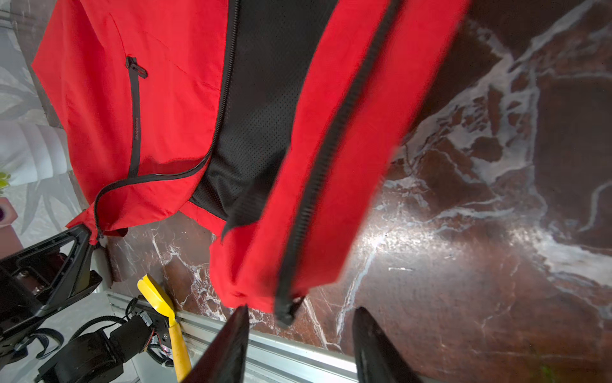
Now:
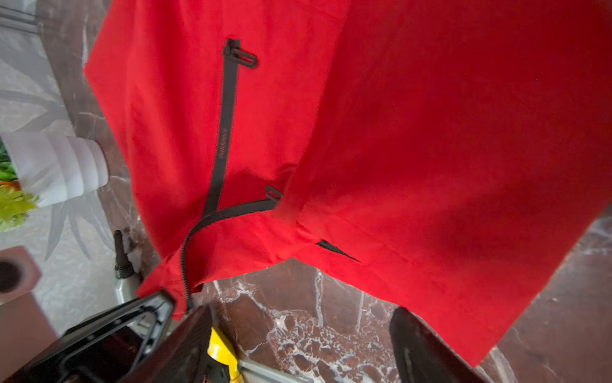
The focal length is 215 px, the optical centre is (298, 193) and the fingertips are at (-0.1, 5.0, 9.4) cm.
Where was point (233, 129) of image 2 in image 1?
[142, 120]
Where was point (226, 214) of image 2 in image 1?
[129, 183]
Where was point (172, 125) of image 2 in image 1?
[97, 113]
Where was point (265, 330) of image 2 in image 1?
[189, 283]
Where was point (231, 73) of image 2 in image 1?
[134, 80]
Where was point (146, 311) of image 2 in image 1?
[70, 236]
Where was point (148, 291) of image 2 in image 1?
[73, 224]
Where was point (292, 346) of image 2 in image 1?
[205, 293]
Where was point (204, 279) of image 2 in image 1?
[117, 223]
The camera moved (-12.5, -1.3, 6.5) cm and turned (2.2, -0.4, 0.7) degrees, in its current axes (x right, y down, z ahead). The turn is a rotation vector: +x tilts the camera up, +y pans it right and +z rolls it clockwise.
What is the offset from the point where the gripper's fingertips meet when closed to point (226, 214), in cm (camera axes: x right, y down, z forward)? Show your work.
Match in image 1: (129, 183)
Lens distortion: small
With the camera's turn undone = (129, 183) rotated by (-2.2, 0.4, -0.7) degrees = (132, 193)
Parallax in x = 132 - 226 = -94 px
Pixels from centre = 132 - 298 = -166 px
Depth = (focal length * move right - pixels from centre * move ahead) / parallax = (215 * (-12.5) - (-166) * 6.5) / (-94) = (-2687.5 - (-1079)) / (-94) = -1608.5 / (-94) = 17.1 cm
Right of the camera = (x - centre x) * depth / focal length = (226 - 298) * 17.1 / 215 = -5.7 cm
Down from the camera = (y - centre y) * depth / focal length = (214 - 193) * 17.1 / 215 = 1.7 cm
From the fingertips = (right, down, depth) - fingertips = (-5.7, 1.7, 17.1) - (-0.1, 5.0, 9.4) = (-5.6, -3.3, 7.7) cm
Would the fingertips close on that exact spot? no
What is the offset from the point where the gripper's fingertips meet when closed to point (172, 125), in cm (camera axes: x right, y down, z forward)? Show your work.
Match in image 1: (97, 113)
Lens distortion: small
With the camera's turn undone = (97, 113) rotated by (-2.2, 0.4, -0.7) degrees = (102, 125)
Parallax in x = 102 - 172 = -70 px
Pixels from centre = 102 - 298 = -196 px
Depth = (focal length * move right - pixels from centre * move ahead) / parallax = (215 * (-12.5) - (-196) * 6.5) / (-70) = (-2687.5 - (-1274)) / (-70) = -1413.5 / (-70) = 20.2 cm
Right of the camera ~ -11.8 cm
Down from the camera ~ -6.0 cm
From the fingertips = (right, down, depth) - fingertips = (-11.8, -6.0, 20.2) - (-0.1, 5.0, 9.4) = (-11.7, -11.0, 10.8) cm
Would the fingertips close on that exact spot? no
